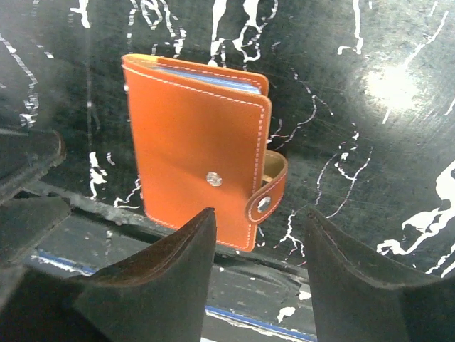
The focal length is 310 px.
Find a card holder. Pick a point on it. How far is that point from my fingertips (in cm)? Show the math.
Where the fingertips would meet: pixel (258, 213), depth ≈ 14.9 cm
Card holder: pixel (208, 165), depth ≈ 16.3 cm
Ahead = object depth - fingertip depth = 16.3 - 14.9 = 1.4 cm
Right of the fingertips ≈ -2.7 cm
Down from the fingertips ≈ -2.4 cm
Distance = √(ahead² + right² + down²) = √(1.4² + (-2.7)² + (-2.4)²) = 3.9 cm
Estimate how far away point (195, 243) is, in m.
0.102
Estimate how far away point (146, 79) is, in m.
0.146
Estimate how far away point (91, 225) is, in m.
0.253
